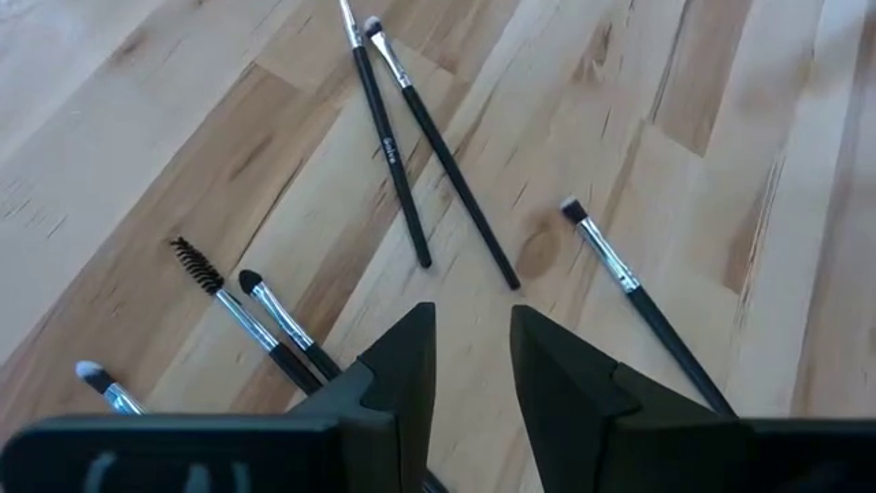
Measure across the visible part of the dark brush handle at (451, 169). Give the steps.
Physical size ≈ 10.5 cm
Endpoints: (406, 86), (517, 288)
Apparent size = √((517 − 406)² + (288 − 86)²) = 230 px
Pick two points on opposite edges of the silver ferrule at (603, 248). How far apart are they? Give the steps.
Physical size ≈ 4.1 cm
Endpoints: (582, 220), (634, 289)
Apparent size = √((634 − 582)² + (289 − 220)²) = 86 px
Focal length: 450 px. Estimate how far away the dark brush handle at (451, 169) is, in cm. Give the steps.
Depth = focal length × physical size / apparent size = 450 × 10.5 / 230 = 20.5 cm
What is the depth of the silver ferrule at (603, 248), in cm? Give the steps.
Depth = focal length × physical size / apparent size = 450 × 4.1 / 86 = 21.5 cm
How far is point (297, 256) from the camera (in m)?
0.178
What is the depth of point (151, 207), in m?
0.168
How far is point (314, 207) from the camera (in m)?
0.184
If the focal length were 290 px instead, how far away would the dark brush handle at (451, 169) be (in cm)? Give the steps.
Depth = focal length × physical size / apparent size = 290 × 10.5 / 230 = 13.2 cm
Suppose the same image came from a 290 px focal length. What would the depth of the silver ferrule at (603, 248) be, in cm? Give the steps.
Depth = focal length × physical size / apparent size = 290 × 4.1 / 86 = 13.8 cm
